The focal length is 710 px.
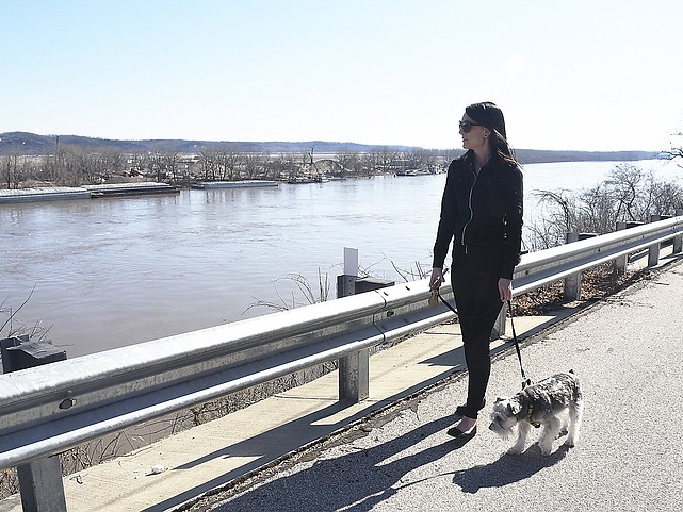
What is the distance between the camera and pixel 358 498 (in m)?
3.36

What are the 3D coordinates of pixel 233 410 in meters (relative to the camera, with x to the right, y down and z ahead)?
(-0.97, 1.40, 6.43)

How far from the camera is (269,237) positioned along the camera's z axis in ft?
111

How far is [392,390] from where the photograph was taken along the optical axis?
5.01m

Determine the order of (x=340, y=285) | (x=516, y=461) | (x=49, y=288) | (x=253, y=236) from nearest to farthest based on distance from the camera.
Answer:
(x=516, y=461) < (x=340, y=285) < (x=49, y=288) < (x=253, y=236)

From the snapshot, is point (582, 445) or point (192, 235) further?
point (192, 235)

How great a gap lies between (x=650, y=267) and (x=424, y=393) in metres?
6.92

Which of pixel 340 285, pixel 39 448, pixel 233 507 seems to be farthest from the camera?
pixel 340 285

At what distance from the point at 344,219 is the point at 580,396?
37935 mm

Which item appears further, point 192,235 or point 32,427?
point 192,235

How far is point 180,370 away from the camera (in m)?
3.29

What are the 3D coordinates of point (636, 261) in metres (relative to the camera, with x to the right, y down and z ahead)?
(4.78, 0.09, 11.57)

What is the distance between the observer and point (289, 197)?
220 ft

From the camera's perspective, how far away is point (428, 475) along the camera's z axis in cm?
363

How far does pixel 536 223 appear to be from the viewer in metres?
31.6

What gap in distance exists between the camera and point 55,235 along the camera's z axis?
37627mm

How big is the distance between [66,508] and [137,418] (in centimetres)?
54

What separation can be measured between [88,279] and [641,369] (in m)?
21.6

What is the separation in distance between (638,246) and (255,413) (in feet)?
21.2

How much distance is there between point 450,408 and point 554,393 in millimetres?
887

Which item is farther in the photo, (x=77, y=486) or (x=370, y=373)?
(x=370, y=373)

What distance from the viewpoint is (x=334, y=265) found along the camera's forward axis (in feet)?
77.2

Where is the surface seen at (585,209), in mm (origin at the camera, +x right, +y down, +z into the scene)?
(9831, -1888, 28738)
